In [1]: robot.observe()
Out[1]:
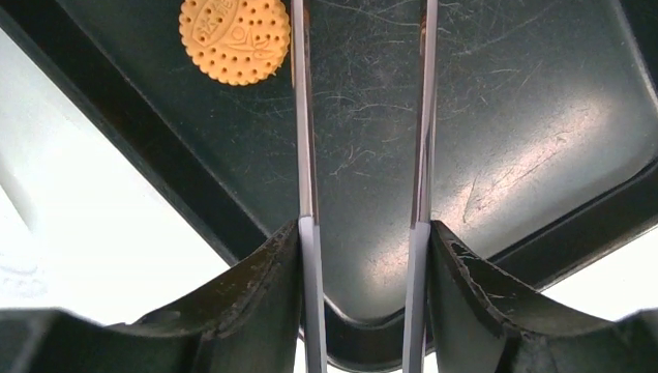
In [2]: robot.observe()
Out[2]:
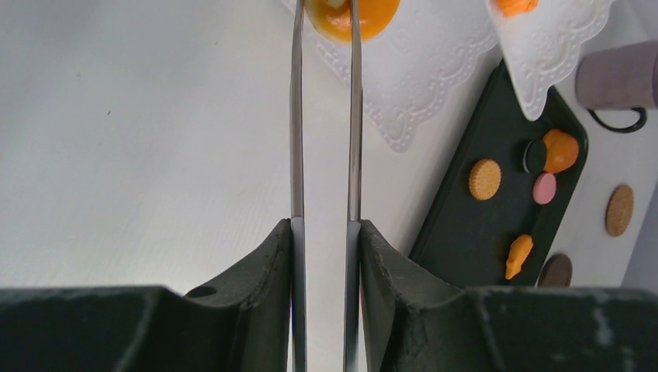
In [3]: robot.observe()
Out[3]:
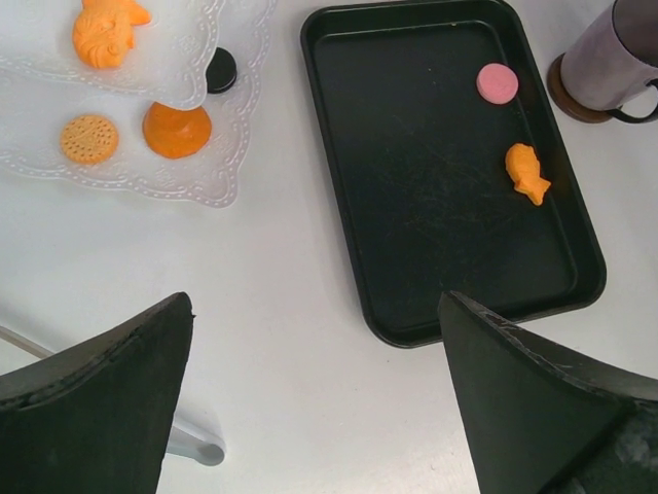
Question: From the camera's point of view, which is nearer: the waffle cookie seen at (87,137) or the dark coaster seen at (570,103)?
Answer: The waffle cookie

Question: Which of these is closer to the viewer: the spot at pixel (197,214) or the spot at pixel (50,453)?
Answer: The spot at pixel (50,453)

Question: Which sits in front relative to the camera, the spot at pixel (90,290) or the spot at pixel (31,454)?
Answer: The spot at pixel (31,454)

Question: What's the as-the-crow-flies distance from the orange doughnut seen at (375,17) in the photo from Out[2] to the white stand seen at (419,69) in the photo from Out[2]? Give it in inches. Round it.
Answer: 6 inches

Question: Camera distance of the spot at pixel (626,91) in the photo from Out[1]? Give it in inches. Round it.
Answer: 8 inches

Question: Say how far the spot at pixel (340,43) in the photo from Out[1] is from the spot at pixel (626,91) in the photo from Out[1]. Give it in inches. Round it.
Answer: 6 inches

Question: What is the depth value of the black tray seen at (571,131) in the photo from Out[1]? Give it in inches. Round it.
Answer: 9 inches

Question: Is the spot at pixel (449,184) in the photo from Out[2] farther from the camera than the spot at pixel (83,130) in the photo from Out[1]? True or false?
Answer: True

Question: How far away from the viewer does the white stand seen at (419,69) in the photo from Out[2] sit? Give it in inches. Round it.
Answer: 13 inches

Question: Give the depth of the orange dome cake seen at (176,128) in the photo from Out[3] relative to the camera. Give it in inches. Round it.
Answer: 15 inches

